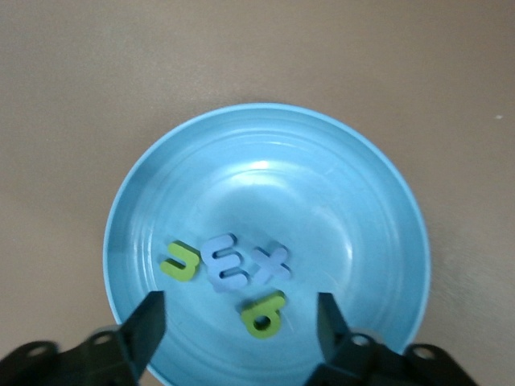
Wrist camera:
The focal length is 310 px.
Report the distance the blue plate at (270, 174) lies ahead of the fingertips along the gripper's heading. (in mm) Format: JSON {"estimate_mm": 45}
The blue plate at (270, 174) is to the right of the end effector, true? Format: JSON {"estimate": true}
